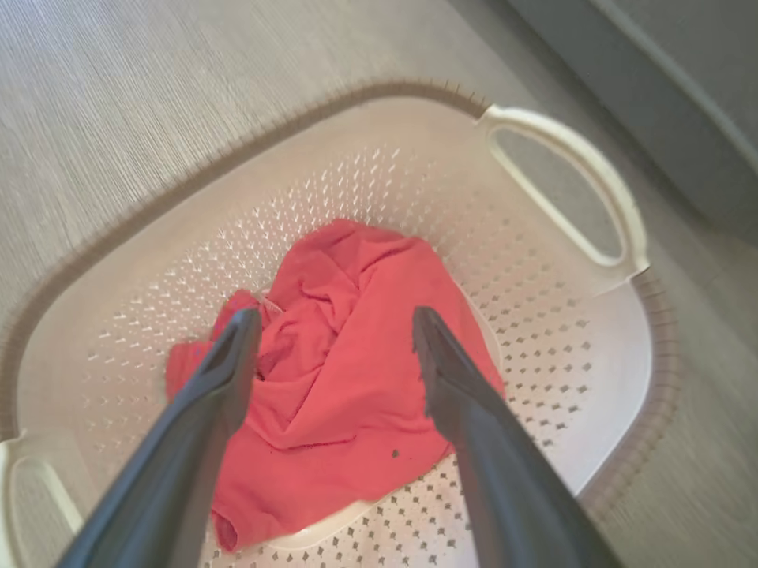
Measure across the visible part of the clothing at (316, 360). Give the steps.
Physical size ~ 17.9 cm
Edges: (278, 269), (376, 500)
Size in pixels = sqrt((376 - 278)**2 + (500 - 269)**2) = 251 px
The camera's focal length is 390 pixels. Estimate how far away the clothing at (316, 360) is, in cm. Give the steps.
Distance = focal length * physical size / size in pixels = 390 * 17.9 / 251 = 27.8 cm
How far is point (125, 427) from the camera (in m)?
0.233
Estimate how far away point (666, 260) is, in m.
0.359
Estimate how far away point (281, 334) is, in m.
0.269
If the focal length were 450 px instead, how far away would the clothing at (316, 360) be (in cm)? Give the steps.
Distance = focal length * physical size / size in pixels = 450 * 17.9 / 251 = 32.1 cm
